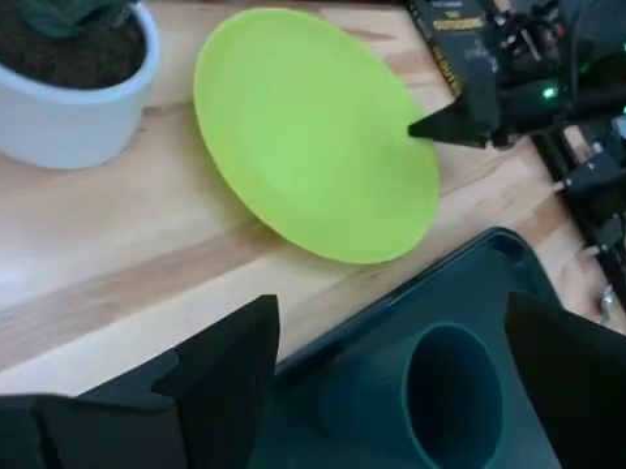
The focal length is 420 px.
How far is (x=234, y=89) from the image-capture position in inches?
13.28

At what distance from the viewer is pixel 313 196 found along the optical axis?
1.152 feet

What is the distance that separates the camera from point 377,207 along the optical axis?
37.6cm

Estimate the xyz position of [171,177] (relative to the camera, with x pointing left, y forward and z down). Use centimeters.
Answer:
(9.7, 30.3, -3.9)

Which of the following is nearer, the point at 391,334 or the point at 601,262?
the point at 391,334

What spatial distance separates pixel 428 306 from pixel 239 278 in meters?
0.184

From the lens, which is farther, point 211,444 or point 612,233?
point 612,233

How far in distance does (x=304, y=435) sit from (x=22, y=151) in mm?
242

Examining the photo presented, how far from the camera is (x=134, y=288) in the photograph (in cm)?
26.8

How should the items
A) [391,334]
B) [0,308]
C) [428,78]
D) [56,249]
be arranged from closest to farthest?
[0,308] → [56,249] → [391,334] → [428,78]

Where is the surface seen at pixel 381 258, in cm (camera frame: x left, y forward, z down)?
(-5.6, 34.0, 2.0)

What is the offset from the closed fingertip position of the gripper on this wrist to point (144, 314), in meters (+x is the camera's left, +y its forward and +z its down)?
(0.122, 0.157, 0.028)

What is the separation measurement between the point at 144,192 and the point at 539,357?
265mm

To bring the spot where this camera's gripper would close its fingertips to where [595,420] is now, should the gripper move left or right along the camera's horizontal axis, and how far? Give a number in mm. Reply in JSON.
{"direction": "right", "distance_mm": 28}

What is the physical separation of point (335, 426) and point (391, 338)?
0.315 ft

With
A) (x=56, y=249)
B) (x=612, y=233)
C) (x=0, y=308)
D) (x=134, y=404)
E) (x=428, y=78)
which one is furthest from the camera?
(x=612, y=233)

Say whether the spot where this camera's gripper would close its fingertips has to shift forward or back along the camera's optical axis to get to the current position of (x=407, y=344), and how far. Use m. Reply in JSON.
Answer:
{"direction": "forward", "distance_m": 0.127}

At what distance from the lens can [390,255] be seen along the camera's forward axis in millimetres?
346

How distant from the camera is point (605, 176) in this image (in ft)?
1.991

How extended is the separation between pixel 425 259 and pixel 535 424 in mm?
207

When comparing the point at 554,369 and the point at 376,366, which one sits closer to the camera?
the point at 554,369

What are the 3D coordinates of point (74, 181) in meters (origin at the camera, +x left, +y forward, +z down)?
(0.144, 0.271, -0.032)

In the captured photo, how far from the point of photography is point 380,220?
36.7 centimetres

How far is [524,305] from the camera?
3.60 inches

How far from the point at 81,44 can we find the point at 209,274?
5.84 inches

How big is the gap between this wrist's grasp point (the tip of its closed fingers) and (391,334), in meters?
0.259

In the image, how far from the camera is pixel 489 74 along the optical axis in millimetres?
346
